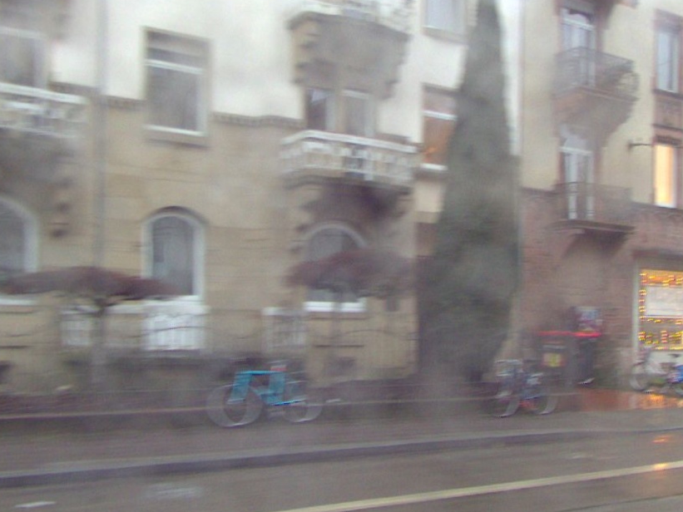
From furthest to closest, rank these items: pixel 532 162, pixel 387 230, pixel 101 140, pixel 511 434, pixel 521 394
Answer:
pixel 532 162 → pixel 387 230 → pixel 101 140 → pixel 521 394 → pixel 511 434

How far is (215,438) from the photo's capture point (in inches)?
379

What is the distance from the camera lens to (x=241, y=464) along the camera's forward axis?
8.83 metres

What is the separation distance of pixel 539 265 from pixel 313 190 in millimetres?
8153

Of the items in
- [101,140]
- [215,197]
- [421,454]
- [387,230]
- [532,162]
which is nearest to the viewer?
[421,454]

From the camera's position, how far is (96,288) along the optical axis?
13154mm

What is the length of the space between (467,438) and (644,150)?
702 inches

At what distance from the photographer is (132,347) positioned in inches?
656

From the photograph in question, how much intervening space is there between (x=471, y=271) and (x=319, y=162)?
4.91m

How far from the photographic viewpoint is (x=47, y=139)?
14792mm

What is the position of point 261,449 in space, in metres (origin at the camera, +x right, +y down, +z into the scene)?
(-0.91, 2.12, 9.16)

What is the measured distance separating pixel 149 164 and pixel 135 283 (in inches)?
214

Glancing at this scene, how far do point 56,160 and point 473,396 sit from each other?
8.56 metres

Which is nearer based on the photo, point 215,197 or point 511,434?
point 511,434

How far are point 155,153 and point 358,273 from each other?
586 centimetres

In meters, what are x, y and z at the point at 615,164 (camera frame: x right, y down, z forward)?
(8.21, -2.62, 25.40)

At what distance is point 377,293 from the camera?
15976mm

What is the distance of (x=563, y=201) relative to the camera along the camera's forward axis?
28.1 meters

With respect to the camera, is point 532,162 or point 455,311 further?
point 532,162

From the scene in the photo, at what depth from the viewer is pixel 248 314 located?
18224 millimetres

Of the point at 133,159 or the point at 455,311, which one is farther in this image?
the point at 133,159

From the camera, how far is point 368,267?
50.8 feet

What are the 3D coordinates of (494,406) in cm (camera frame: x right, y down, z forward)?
(261, 248, 1403)
